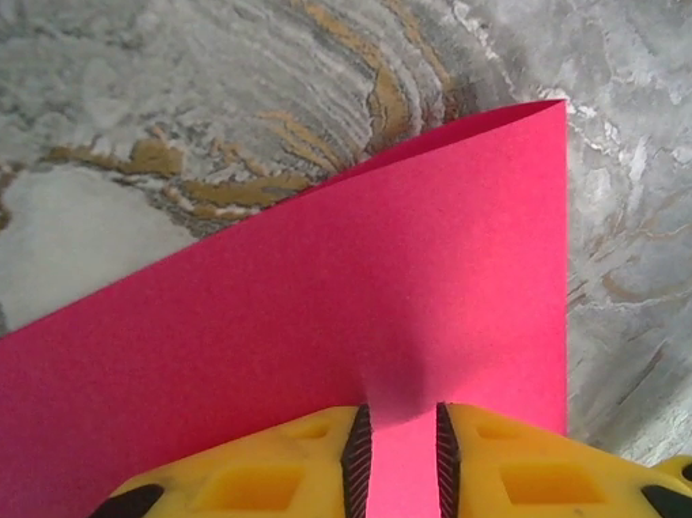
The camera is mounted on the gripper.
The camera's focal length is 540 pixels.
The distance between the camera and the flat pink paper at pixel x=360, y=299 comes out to three inches.
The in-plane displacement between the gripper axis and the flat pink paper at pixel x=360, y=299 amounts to zero inches left and one inch up.
